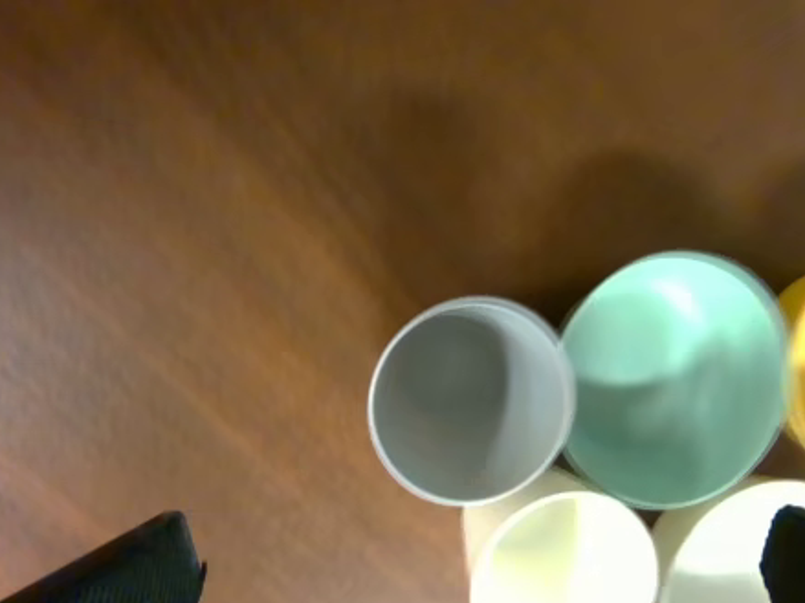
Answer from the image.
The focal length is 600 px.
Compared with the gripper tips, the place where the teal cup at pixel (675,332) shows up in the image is higher.
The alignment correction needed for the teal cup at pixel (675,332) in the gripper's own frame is 10.1 cm right and 7.0 cm down.
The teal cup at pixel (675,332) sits 25.1 cm from the gripper's fingertips.
